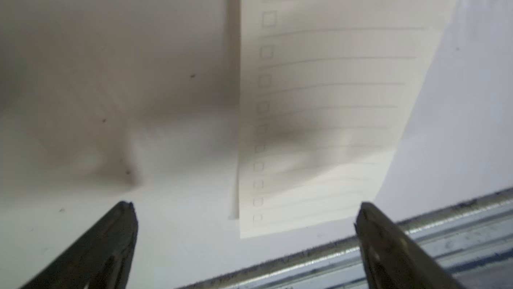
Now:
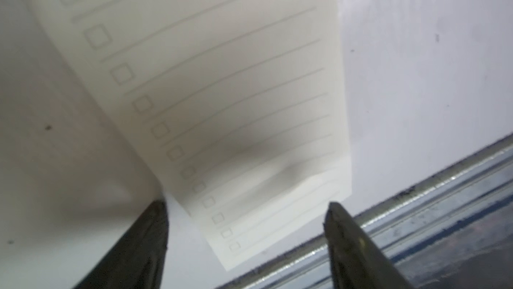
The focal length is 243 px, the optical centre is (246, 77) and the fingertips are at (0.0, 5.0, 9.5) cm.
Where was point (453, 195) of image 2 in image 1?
out of view
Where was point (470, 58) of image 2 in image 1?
out of view
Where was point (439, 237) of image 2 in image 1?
[490, 260]
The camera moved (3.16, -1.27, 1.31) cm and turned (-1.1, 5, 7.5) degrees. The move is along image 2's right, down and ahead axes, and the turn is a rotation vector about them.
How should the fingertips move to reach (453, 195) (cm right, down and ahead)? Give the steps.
Same point in image 1: out of view, so can't triangulate
Estimated depth ≈ 15.1 cm
Right of the camera ≈ 12.9 cm
Down from the camera ≈ 6.9 cm
Offset = (right, down, depth) - fingertips = (12.9, 6.9, 15.1) - (0.0, 5.0, 9.5) = (12.9, 1.9, 5.6) cm
If I closed now, would that point be between the fingertips? no
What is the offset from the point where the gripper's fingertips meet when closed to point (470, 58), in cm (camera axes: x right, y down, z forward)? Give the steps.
Same point in image 1: out of view, so can't triangulate
Estimated depth ≈ 9.7 cm
Right of the camera = (x - centre x) × depth / focal length = (470 - 246) × 9.7 / 243 = 8.9 cm
Down from the camera = (y - centre y) × depth / focal length = (58 - 77) × 9.7 / 243 = -0.8 cm
Offset = (right, down, depth) - fingertips = (8.9, -0.8, 9.7) - (0.0, 5.0, 9.5) = (8.9, -5.8, 0.2) cm
If I closed now, would that point be between the fingertips? no
